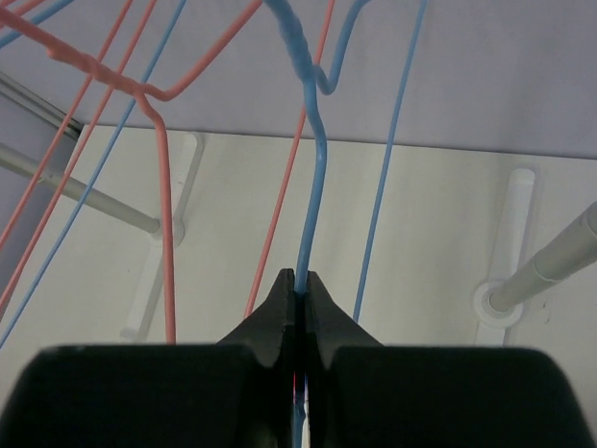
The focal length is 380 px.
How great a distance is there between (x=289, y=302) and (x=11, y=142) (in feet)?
2.763

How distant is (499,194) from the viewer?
1.678 ft

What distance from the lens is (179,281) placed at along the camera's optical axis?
0.618 metres

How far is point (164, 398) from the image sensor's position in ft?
0.103

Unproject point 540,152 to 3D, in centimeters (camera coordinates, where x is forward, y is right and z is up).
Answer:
(50.8, 33.3, 9.9)

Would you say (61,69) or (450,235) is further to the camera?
(61,69)

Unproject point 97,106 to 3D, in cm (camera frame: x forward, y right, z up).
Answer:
(72.0, -38.3, 22.4)

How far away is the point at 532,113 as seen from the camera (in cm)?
44.0

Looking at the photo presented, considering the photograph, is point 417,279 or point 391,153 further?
point 391,153

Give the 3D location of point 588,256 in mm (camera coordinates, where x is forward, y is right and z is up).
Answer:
(187, 148, -16)

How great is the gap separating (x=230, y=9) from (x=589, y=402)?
0.587 metres

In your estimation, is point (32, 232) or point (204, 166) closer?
point (204, 166)

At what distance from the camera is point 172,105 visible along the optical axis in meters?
0.637

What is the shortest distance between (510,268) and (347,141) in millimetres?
302

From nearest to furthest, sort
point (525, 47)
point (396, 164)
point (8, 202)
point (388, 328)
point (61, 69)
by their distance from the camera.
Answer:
point (525, 47) → point (388, 328) → point (396, 164) → point (61, 69) → point (8, 202)

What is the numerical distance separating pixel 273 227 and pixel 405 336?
24.6cm

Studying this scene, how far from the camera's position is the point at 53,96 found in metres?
0.719

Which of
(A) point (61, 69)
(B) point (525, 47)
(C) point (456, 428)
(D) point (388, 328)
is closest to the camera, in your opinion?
(C) point (456, 428)

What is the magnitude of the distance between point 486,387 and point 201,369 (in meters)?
0.025

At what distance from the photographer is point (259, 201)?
2.037ft

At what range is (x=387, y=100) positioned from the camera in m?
0.485

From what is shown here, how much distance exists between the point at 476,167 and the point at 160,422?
0.577m

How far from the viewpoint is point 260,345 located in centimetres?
7.6
